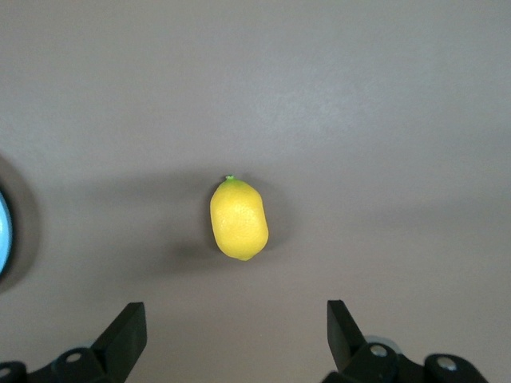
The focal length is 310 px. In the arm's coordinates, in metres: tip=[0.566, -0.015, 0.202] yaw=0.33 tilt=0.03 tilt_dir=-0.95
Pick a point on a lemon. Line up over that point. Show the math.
Lemon: at (238, 219)
Spot straight below the gripper: (243, 230)
Gap right in the picture ≈ -0.006 m
Gap up in the picture ≈ 0.011 m
Picture right, in the arm's axes = (cos(yaw), sin(yaw)) = (cos(0.33), sin(0.33)) = (0.946, 0.324)
Picture up, in the arm's axes = (-sin(yaw), cos(yaw)) = (-0.324, 0.946)
Move = gap right × picture right + gap up × picture up = -0.006 × (0.946, 0.324) + 0.011 × (-0.324, 0.946) = (-0.009, 0.008) m
Goal = tip + move = (0.566, -0.015) + (-0.009, 0.008) = (0.557, -0.007) m
Length of the move = √((-0.009)² + 0.008²) = 0.012 m
Lined up to begin with (within 0.02 m)? 0.012 < 0.02, so yes
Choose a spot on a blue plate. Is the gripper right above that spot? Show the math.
Blue plate: at (5, 225)
Spot straight below the gripper: (243, 230)
Gap right in the picture ≈ -0.269 m
Gap up in the picture ≈ -0.003 m
Picture right, in the arm's axes = (cos(yaw), sin(yaw)) = (cos(0.33), sin(0.33)) = (0.946, 0.324)
Picture up, in the arm's axes = (-sin(yaw), cos(yaw)) = (-0.324, 0.946)
Move = gap right × picture right + gap up × picture up = -0.269 × (0.946, 0.324) + (-0.003) × (-0.324, 0.946) = (-0.254, -0.090) m
Goal = tip + move = (0.566, -0.015) + (-0.254, -0.090) = (0.312, -0.105) m
Length of the move = √((-0.254)² + (-0.090)²) = 0.269 m
Lined up (within 0.02 m)? 0.269 ≥ 0.02, so no
